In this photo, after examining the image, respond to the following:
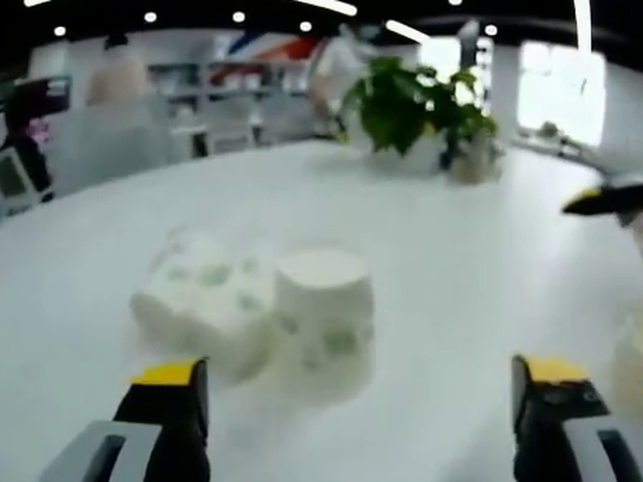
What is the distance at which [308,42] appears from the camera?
5440 mm

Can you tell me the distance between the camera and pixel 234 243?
1.215 ft

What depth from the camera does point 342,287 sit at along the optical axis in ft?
0.47

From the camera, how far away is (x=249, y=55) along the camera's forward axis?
15.626 feet

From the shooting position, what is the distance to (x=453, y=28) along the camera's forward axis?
171.13 inches

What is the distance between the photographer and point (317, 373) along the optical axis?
16.7 cm

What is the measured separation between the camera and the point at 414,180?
659 millimetres

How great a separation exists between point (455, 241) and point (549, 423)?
1.098ft

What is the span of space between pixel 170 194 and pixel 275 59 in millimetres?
5739

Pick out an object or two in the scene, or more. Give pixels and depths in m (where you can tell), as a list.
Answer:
- white table (52, 353)
- leafy potted plant (415, 113): 0.605 m
- upright cup (325, 316): 0.146 m

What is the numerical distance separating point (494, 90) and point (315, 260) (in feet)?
19.19

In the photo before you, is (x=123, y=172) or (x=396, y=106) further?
(x=123, y=172)

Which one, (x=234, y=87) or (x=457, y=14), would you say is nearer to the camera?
(x=457, y=14)

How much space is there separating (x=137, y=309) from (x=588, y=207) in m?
0.41

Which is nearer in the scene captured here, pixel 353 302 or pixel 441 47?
pixel 353 302

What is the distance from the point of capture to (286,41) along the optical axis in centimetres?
512.2

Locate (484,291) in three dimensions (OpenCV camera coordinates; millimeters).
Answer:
(162, 52, 265)

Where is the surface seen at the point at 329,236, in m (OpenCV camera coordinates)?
(0.011, -0.005, 0.387)
